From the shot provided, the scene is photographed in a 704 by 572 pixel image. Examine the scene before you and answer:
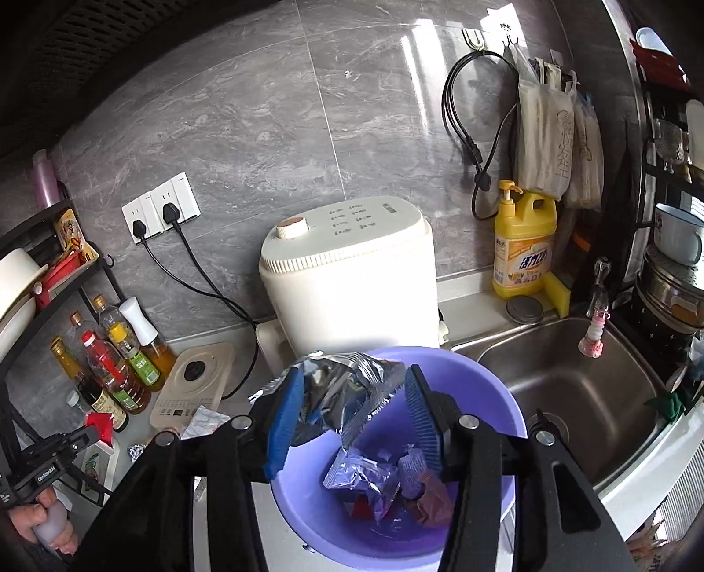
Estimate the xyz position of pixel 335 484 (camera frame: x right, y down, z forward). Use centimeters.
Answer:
(-1.6, 18.2, 22.7)

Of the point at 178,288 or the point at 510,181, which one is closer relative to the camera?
the point at 510,181

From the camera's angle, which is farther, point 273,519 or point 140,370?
point 140,370

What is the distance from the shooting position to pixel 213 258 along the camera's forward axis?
471 mm

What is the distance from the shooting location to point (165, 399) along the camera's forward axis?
1.425ft

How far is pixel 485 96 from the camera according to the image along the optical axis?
33.8 cm

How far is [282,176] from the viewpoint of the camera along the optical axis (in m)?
0.407

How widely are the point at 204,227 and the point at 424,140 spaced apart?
1.387ft

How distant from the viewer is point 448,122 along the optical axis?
373 mm

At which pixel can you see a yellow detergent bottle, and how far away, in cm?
(524, 247), 42.7 cm

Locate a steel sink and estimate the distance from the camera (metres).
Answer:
(572, 387), 0.434 metres

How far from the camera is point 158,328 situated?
543 mm

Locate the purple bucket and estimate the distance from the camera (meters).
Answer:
(497, 396), 0.184 meters

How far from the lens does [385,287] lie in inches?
10.57

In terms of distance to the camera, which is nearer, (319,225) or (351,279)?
(351,279)

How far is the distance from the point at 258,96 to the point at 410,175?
0.296 m

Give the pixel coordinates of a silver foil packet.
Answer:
[348,396]

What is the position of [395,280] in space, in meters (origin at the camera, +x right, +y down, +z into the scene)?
(0.044, -0.021, 0.267)

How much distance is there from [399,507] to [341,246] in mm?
286

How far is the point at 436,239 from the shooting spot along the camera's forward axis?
1.629ft

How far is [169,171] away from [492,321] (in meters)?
0.669
